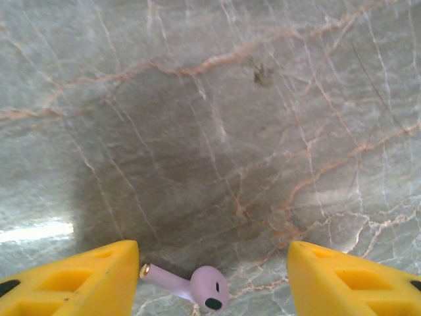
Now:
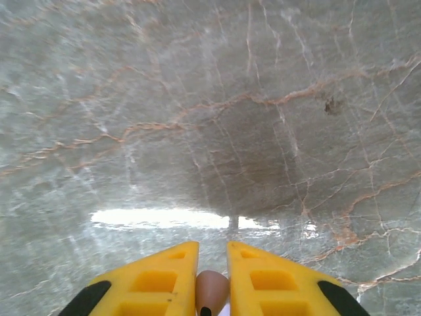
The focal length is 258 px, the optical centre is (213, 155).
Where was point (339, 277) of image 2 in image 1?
[283, 278]
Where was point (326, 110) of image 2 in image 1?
[256, 80]
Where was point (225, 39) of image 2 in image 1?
out of view
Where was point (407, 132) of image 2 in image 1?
[343, 105]
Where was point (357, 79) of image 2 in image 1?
[288, 40]
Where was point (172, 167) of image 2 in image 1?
[50, 173]
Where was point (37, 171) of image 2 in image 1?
out of view
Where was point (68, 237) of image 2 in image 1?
out of view
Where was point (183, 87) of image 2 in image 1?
[51, 52]
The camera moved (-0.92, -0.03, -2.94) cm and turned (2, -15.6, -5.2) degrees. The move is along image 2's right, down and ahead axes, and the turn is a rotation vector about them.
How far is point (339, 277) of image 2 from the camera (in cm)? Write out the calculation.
Same point in image 1: (283, 278)
Lens distortion: small
Corrected for the turn = (283, 278) rotated by (-2, 15.6, 5.2) degrees = (355, 315)
Parallax in y = 315 - 277 = 38 px
Pixels from centre = 315 - 155 = 160 px
Depth = (focal length * move down - pixels from centre * move ahead) / parallax = (258 * (-0.03) - 160 * (-2.94)) / 38 = (-7.74 - (-470.4)) / 38 = 462.66 / 38 = 12.2 cm
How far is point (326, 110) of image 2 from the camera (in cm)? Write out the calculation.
Same point in image 1: (256, 80)
Lens distortion: small
Corrected for the turn = (256, 80) rotated by (-2, 15.6, 5.2) degrees = (340, 91)
Parallax in y = 91 - 110 = -19 px
Pixels from centre = 91 - 155 = -64 px
Depth = (focal length * move down - pixels from centre * move ahead) / parallax = (258 * (-0.03) - (-64) * (-2.94)) / (-19) = (-7.74 - 188.16) / (-19) = -195.9 / (-19) = 10.3 cm
